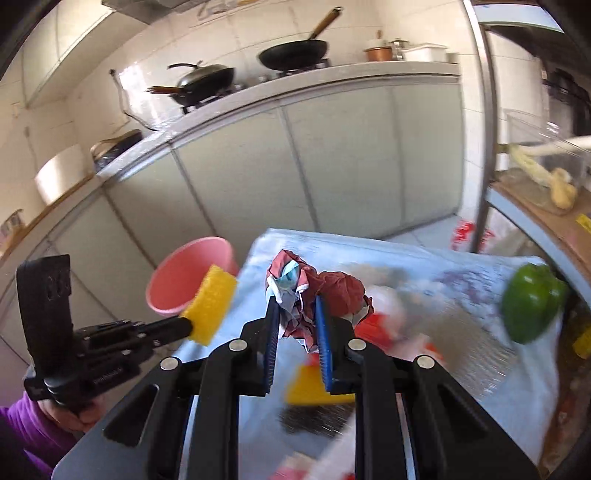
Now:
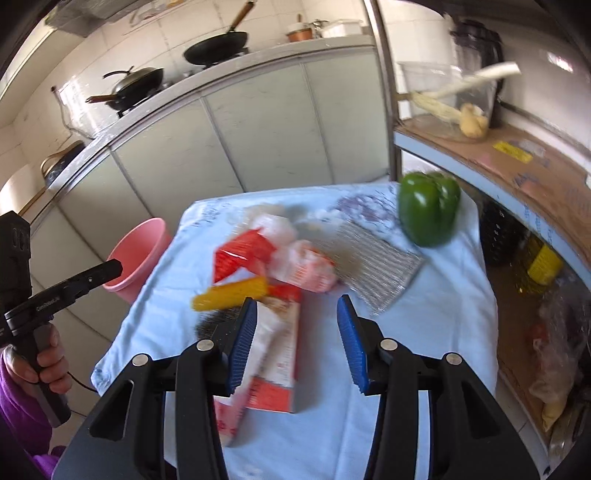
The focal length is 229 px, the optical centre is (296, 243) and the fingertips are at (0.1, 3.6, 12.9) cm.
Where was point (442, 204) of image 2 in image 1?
[549, 308]
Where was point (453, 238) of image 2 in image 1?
[542, 335]
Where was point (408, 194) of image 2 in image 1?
[523, 292]
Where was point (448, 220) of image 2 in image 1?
[547, 321]
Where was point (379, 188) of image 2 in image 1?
[484, 264]
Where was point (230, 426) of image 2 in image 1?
out of view
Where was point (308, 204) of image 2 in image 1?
[411, 269]
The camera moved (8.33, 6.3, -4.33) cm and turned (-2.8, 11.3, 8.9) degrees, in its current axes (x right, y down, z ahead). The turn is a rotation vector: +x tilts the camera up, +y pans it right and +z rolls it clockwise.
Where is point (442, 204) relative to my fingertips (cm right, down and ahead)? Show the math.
Match in image 1: (549, 308)
Lens distortion: too large to triangulate
Depth by eye ≈ 20.6 cm
Right of the camera ≈ 15.6 cm
Down from the camera ≈ -4.2 cm
From the fingertips = (right, down, depth) - fingertips = (15.6, -4.2, 20.6) - (0.1, 3.6, 12.9) = (15.5, -7.8, 7.7) cm
Between the fingers? no
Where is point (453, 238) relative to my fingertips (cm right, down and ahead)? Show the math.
Match in image 1: (542, 335)
Lens distortion: too large to triangulate
Depth by eye ≈ 23.8 cm
Right of the camera ≈ 19.7 cm
Down from the camera ≈ -0.7 cm
From the fingertips = (right, down, depth) - fingertips = (19.7, -0.7, 23.8) - (0.1, 3.6, 12.9) = (19.6, -4.3, 10.9) cm
Between the fingers? no
